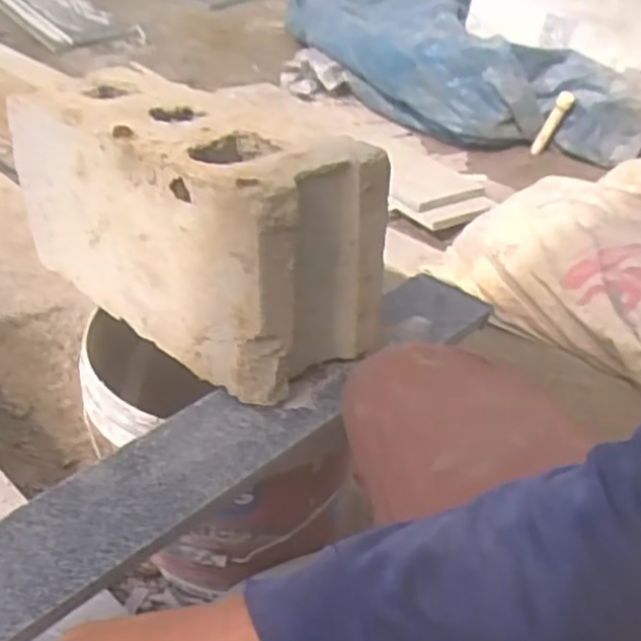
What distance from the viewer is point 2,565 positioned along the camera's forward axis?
1.546ft

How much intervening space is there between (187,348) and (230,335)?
0.075 metres

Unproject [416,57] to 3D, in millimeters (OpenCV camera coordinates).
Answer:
(214, -587, 1717)

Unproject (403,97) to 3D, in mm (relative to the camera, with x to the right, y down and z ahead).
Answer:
(191, -512, 1763)

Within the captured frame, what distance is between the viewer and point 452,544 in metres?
0.345

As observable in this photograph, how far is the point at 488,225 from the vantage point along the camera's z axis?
1.362 m

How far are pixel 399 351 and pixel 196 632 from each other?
30.0cm

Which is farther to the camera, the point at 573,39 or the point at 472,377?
the point at 573,39

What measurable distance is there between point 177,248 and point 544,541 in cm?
37.6

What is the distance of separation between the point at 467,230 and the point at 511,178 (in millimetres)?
421

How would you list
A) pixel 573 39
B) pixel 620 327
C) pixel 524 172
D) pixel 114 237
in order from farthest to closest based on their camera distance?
pixel 573 39 → pixel 524 172 → pixel 620 327 → pixel 114 237

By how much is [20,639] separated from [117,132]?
39.1cm

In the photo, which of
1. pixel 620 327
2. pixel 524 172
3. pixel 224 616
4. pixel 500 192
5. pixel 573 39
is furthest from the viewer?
pixel 573 39

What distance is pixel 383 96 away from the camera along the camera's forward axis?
71.38 inches

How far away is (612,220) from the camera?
1347mm

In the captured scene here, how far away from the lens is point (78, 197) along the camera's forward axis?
2.272 feet

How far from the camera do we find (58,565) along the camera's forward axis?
0.473 m

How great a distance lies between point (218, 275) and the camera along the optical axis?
0.560 metres

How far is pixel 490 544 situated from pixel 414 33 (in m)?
1.773

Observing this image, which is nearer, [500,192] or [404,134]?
[500,192]

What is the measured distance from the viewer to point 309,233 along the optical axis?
58.9 cm

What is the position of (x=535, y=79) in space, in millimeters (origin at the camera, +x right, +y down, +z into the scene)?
(469, -522, 1676)

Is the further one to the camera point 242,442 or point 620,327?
point 620,327
